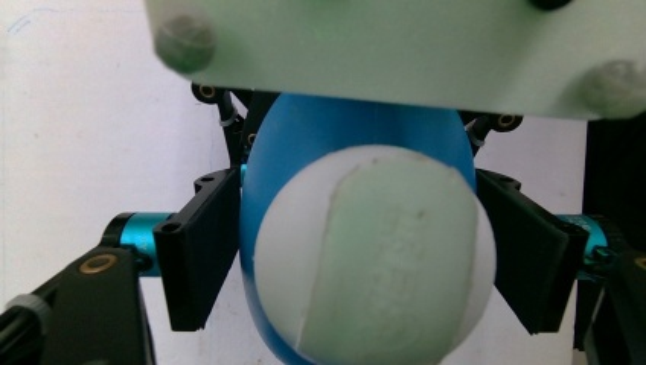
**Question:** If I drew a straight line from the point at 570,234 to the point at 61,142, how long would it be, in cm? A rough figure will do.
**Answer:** Roughly 34 centimetres.

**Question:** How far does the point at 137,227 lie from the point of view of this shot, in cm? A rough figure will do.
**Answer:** I'd estimate 8 centimetres.

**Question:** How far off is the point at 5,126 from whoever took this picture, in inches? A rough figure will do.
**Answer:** It's about 11 inches away.

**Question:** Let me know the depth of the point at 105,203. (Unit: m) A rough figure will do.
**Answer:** The point at 105,203 sits about 0.28 metres away.

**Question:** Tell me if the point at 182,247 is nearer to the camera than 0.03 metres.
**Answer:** no

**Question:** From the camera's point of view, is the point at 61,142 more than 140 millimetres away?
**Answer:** yes

